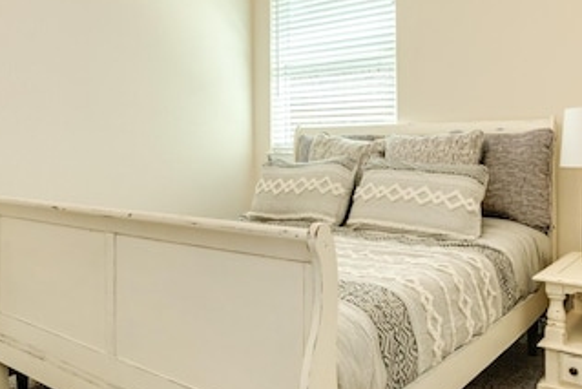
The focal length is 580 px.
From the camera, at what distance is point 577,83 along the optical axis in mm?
2874

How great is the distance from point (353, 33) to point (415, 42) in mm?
425

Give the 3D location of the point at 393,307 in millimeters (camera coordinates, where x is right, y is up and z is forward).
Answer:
(268, -302, 1609)

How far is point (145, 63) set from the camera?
327 cm

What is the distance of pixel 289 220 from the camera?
278cm

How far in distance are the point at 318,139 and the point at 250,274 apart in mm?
1994

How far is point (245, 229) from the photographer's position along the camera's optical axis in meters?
1.28

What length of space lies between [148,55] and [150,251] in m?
2.03

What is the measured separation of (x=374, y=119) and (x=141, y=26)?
1472 millimetres

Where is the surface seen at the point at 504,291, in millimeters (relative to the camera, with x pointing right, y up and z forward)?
(775, -353, 2240)

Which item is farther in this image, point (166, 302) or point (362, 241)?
point (362, 241)

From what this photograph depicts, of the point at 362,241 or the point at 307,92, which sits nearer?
the point at 362,241

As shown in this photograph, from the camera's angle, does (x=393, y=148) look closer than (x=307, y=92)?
Yes

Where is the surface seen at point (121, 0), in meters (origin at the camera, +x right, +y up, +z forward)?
(-0.95, 1.08, 3.12)

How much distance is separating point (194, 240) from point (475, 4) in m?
2.34

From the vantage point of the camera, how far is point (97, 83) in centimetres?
302

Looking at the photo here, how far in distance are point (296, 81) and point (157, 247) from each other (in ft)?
8.16

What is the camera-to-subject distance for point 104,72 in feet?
10.0

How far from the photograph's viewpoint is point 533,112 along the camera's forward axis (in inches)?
118

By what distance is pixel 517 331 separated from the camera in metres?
2.43

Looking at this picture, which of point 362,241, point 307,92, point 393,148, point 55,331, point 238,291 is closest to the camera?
point 238,291

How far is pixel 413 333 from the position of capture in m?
1.65

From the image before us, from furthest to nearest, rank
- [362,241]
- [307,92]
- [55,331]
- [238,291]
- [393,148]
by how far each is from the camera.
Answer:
[307,92]
[393,148]
[362,241]
[55,331]
[238,291]
